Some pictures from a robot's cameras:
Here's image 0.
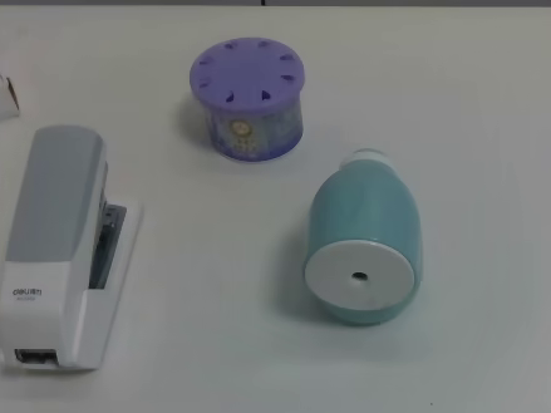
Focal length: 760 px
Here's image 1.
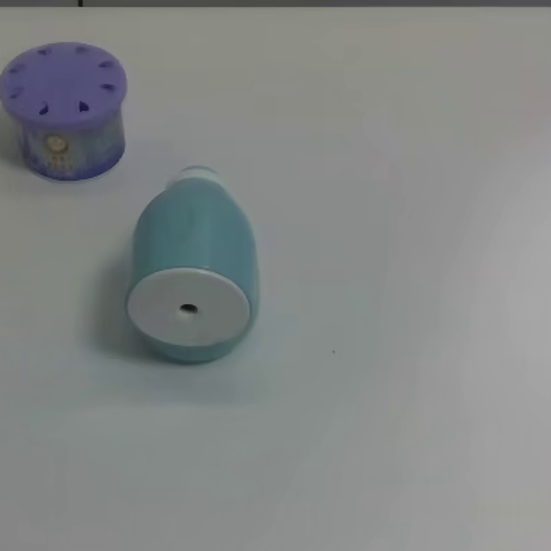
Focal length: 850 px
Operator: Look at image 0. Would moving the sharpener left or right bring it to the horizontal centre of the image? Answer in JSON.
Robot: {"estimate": "left"}
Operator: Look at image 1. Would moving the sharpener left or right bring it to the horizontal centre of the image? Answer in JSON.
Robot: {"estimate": "right"}
